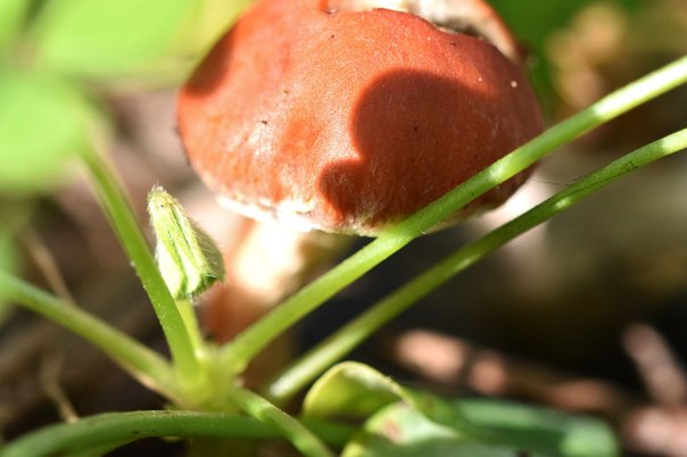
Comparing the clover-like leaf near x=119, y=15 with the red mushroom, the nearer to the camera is the red mushroom.
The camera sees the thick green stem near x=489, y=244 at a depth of 4 inches.
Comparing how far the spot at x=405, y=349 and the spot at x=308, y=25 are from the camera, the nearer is the spot at x=308, y=25.
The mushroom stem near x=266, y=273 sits 5 inches from the camera.
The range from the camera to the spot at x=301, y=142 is 4 inches.
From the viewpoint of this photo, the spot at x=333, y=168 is 4 inches away.
